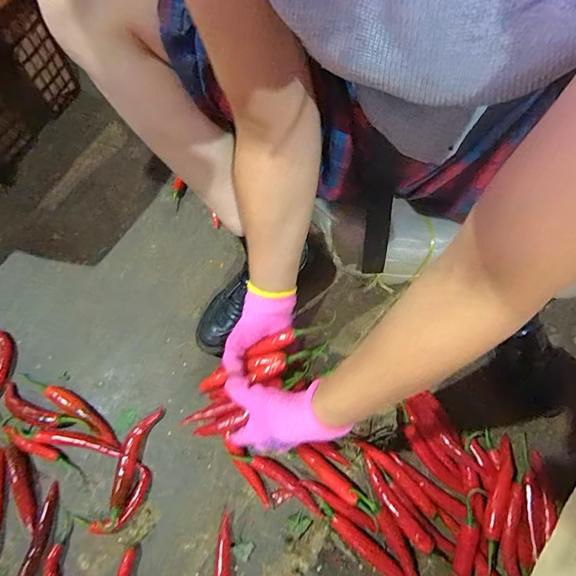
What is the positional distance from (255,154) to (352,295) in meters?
0.32

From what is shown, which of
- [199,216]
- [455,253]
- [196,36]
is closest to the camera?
[455,253]

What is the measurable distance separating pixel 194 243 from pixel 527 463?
61.3cm

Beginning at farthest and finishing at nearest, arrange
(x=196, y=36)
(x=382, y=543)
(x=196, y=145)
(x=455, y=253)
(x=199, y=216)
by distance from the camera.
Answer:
(x=199, y=216) > (x=382, y=543) > (x=196, y=145) > (x=196, y=36) > (x=455, y=253)

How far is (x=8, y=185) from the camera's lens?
0.74 m

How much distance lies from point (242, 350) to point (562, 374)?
489mm

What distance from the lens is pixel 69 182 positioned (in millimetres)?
727

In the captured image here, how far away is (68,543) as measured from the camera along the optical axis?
484 mm

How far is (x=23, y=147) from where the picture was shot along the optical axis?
0.74 meters

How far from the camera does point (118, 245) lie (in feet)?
2.20

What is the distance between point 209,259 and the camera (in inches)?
25.54

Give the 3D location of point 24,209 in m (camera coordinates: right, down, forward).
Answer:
(-0.524, -0.156, 0.712)

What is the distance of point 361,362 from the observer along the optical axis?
31.9 centimetres

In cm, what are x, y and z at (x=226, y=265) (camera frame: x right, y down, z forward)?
(-10.9, -3.9, 63.9)

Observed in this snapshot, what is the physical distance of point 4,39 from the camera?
630 mm

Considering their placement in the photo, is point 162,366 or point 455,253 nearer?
point 455,253

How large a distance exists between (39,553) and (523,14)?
727 millimetres

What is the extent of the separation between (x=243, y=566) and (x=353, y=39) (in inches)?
22.80

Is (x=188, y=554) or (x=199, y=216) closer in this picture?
(x=188, y=554)

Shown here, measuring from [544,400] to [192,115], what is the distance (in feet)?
2.02

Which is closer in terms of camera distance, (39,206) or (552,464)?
(552,464)

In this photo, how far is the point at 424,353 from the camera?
27.7 cm

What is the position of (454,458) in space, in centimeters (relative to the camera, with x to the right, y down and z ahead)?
(22.1, 22.8, 48.9)
